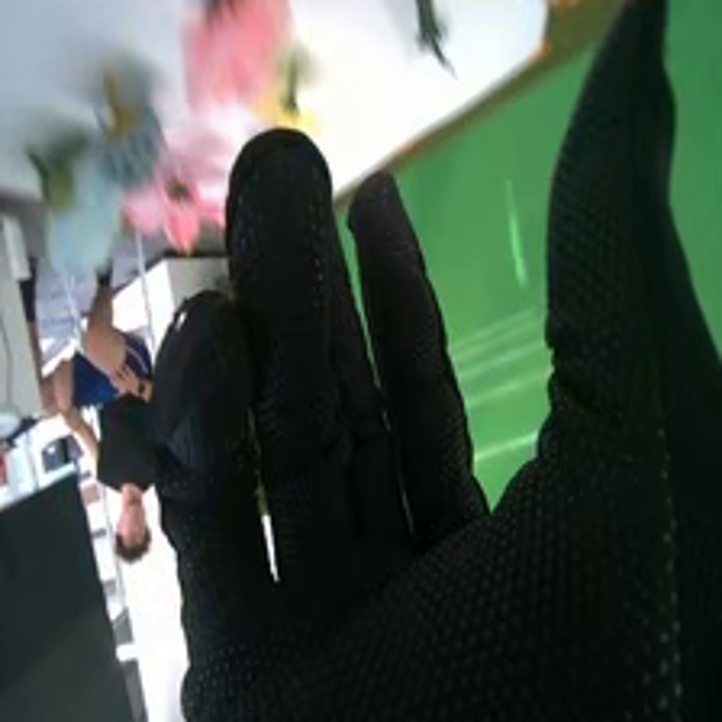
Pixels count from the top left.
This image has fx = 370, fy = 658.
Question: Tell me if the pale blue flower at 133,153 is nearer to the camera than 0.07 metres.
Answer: no

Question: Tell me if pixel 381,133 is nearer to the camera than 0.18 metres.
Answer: no

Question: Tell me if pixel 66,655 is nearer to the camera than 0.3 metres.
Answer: no

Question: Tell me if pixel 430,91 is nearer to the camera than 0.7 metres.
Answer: yes

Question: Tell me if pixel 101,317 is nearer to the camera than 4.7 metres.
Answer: yes

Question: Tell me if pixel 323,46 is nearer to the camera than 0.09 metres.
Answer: no

